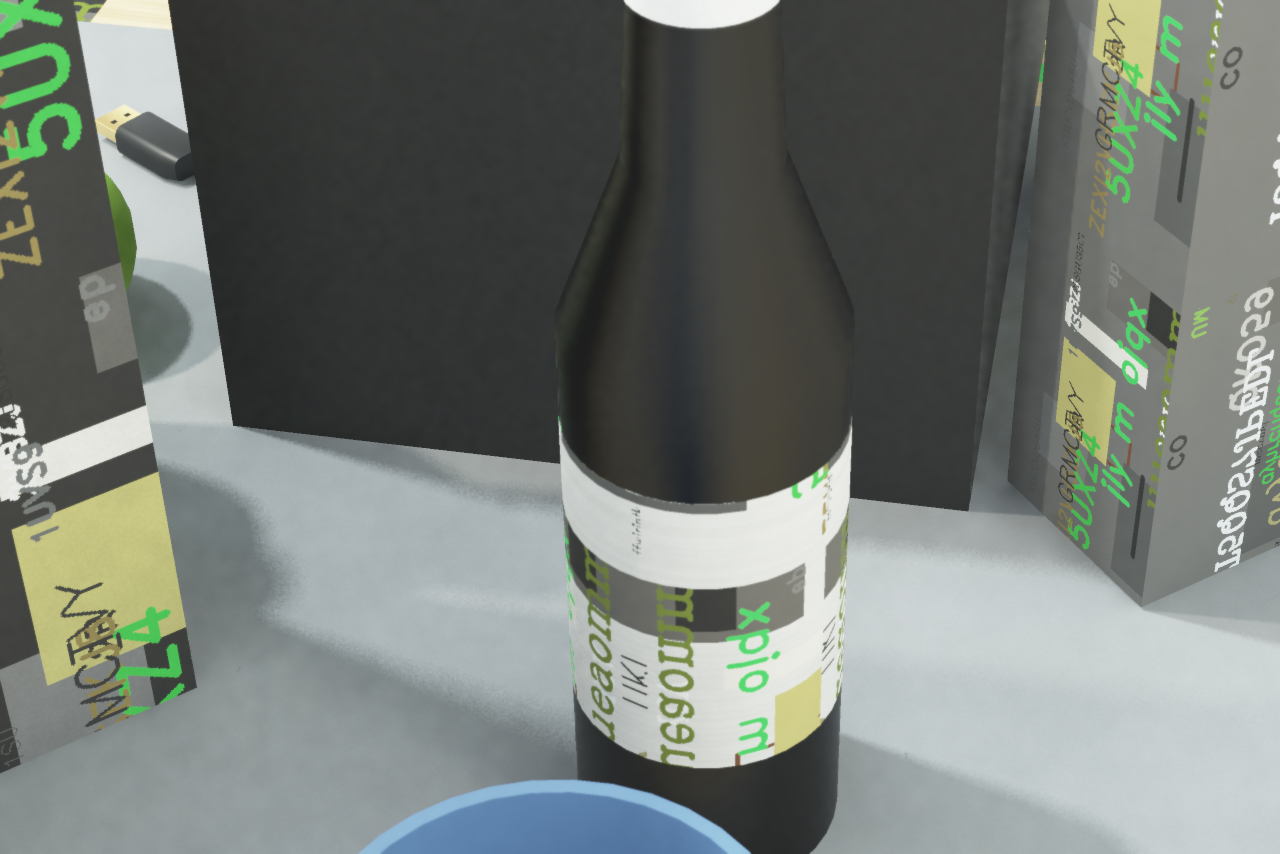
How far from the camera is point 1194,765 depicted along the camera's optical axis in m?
0.624

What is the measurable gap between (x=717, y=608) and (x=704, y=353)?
63 mm

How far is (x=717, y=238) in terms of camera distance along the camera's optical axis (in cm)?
49.8

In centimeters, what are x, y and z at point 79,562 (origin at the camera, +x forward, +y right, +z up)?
(60.7, -12.7, -3.1)

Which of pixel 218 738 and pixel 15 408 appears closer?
pixel 15 408

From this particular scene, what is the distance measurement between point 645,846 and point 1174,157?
0.680ft

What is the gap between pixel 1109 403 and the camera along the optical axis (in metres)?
0.645

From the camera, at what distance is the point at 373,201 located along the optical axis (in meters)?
0.668

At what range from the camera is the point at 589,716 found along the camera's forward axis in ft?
1.913

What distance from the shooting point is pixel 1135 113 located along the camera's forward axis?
1.950ft

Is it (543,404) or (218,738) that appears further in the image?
(543,404)

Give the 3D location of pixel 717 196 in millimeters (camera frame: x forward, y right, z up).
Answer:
(495, 14, 43)

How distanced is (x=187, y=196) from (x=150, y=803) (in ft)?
0.815

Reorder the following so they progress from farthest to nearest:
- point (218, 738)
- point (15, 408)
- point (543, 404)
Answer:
point (543, 404) > point (218, 738) > point (15, 408)

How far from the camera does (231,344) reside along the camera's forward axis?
0.708 metres

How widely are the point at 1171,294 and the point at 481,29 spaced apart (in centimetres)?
17.2

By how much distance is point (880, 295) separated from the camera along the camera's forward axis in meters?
0.655

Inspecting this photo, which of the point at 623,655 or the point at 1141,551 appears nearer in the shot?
the point at 623,655

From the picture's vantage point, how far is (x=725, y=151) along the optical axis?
489 mm

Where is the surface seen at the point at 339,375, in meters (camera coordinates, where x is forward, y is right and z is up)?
(0.708, -0.080, 0.014)

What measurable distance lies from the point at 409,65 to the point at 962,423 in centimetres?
16.5

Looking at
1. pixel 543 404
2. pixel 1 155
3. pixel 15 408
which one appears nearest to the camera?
pixel 1 155

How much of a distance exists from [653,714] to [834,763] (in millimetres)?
56
